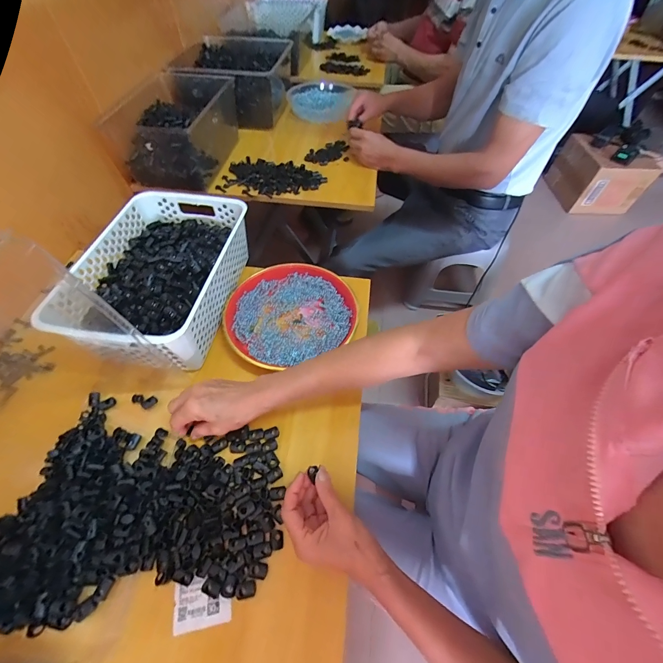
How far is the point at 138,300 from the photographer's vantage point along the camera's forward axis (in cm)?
47.2

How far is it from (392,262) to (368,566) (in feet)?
2.391

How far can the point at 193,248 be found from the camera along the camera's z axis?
530 millimetres

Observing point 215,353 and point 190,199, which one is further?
point 190,199

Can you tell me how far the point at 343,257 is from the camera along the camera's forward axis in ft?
2.809

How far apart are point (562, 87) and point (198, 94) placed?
852 mm

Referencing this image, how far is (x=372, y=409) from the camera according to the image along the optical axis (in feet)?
1.638

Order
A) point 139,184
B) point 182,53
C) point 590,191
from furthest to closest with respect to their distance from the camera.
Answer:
point 590,191, point 182,53, point 139,184

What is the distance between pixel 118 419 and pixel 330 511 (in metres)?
0.329

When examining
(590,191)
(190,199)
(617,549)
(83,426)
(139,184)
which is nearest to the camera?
(617,549)

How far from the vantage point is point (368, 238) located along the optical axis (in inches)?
34.77

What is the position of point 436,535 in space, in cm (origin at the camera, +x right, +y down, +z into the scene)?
(13.8, 26.9, 41.9)

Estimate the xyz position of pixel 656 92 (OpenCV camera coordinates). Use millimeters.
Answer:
(1810, -1333, 1769)

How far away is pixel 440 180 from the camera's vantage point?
80.6 cm

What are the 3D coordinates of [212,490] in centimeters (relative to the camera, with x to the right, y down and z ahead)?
(-14.6, 19.5, 38.9)

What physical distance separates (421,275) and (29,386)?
96.2 cm

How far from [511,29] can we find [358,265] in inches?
22.56

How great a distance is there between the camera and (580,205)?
5.127 feet

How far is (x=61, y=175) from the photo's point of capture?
763mm

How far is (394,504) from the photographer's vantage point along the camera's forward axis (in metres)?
0.516

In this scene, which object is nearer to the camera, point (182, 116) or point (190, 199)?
point (190, 199)

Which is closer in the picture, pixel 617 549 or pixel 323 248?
pixel 617 549

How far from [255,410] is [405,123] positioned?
1411 mm
